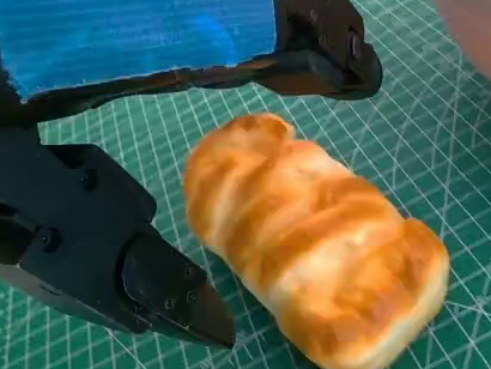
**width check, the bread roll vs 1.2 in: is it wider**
yes

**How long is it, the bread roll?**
4.4 in

